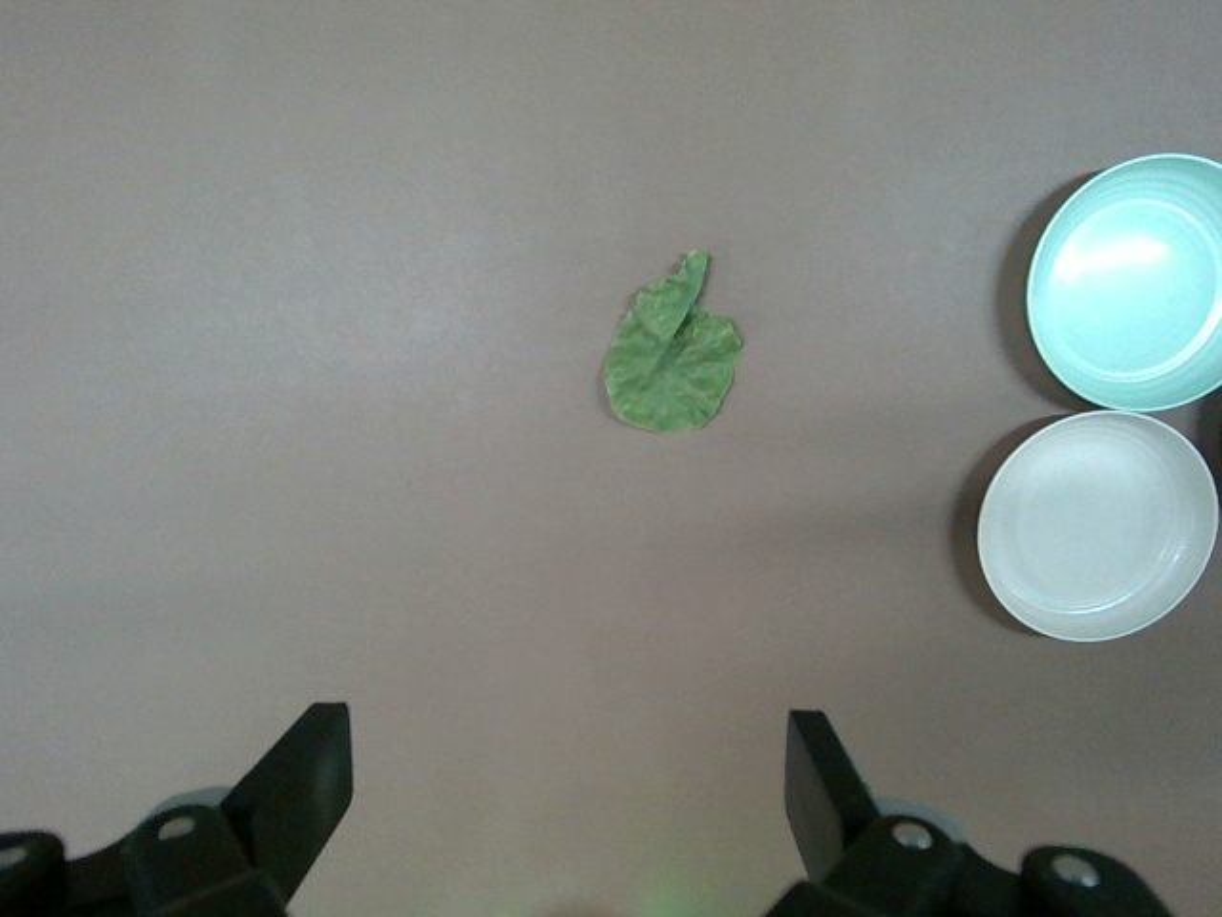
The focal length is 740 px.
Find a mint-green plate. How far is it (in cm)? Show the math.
Location: (1127, 266)
Opposite edges: (1124, 163), (1124, 407)
Apparent size = 407 - 163 = 244 px
Real size ~ 19.0 cm
Depth = focal length * real size / apparent size = 740 * 19.0 / 244 = 57.6 cm
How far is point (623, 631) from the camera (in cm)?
65.3
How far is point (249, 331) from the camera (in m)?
0.615
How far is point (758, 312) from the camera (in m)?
0.609
